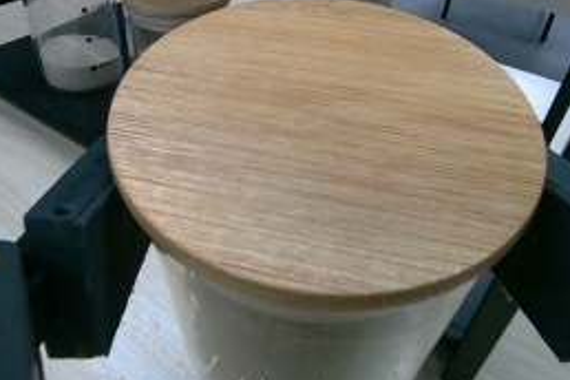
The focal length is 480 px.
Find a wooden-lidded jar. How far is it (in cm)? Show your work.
Pixel: (325, 149)
Edge pixels: (120, 193), (540, 193)
Apparent size = 540 - 120 = 420 px
True size ≈ 5.0 cm
Distance from the camera = focal length · true size / apparent size = 480 · 5.0 / 420 = 5.7 cm
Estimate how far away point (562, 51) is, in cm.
198.4
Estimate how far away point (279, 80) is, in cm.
7.1
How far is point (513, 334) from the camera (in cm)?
21.9
